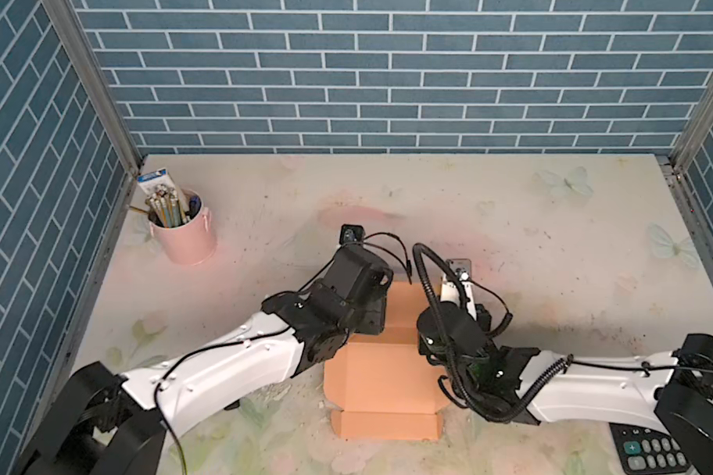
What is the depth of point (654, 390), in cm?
50.2
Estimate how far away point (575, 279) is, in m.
1.046
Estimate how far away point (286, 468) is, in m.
0.838
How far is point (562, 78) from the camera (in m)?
1.116
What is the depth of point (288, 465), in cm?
84.2
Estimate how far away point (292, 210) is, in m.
1.152
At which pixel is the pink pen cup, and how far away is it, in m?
(194, 241), 1.042 m
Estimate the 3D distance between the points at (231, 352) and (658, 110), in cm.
101.6
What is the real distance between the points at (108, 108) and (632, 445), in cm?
110.0
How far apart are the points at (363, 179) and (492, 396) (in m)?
0.646
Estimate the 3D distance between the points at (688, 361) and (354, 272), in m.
0.346
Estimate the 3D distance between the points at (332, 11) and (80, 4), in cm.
43.3
